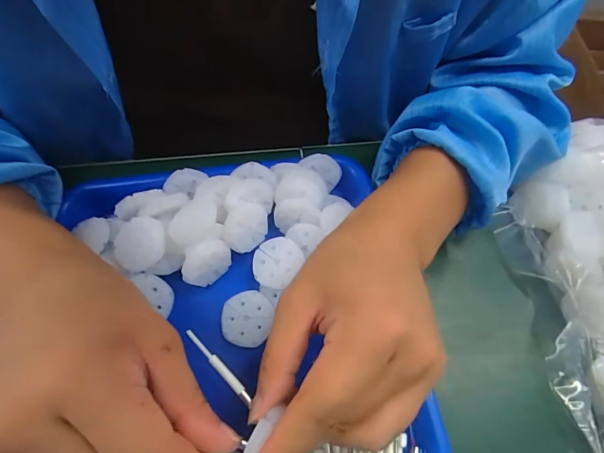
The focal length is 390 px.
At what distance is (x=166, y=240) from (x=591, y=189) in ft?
1.084

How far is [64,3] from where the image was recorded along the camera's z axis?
0.225 m

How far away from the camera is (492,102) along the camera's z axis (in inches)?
10.96

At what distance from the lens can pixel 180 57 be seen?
354mm

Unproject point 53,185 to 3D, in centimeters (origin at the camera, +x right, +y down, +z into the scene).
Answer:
(-17.7, -2.9, 28.0)

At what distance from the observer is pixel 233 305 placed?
0.931 ft

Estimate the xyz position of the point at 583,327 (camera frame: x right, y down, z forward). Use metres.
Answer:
(0.199, 0.072, 0.280)

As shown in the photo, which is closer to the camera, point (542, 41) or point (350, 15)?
point (350, 15)

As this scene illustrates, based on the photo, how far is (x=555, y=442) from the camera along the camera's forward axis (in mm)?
264

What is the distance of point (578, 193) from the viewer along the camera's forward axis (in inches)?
12.48

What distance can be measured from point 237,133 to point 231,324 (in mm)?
201

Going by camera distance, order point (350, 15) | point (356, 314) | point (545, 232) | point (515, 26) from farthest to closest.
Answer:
point (545, 232), point (515, 26), point (350, 15), point (356, 314)

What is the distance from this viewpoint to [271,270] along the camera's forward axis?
0.944ft

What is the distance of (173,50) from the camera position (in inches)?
13.75

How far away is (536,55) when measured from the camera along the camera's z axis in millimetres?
281

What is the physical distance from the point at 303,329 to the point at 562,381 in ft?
0.669

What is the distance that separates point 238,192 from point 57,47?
0.497 feet

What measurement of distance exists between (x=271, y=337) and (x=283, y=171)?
0.477 ft

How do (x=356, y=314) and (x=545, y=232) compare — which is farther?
(x=545, y=232)

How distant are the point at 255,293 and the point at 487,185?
17.6 centimetres

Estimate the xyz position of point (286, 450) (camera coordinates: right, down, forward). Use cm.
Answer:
(-0.7, 9.7, 17.1)

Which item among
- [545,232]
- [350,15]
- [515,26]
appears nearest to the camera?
[350,15]

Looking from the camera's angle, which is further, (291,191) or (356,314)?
(291,191)
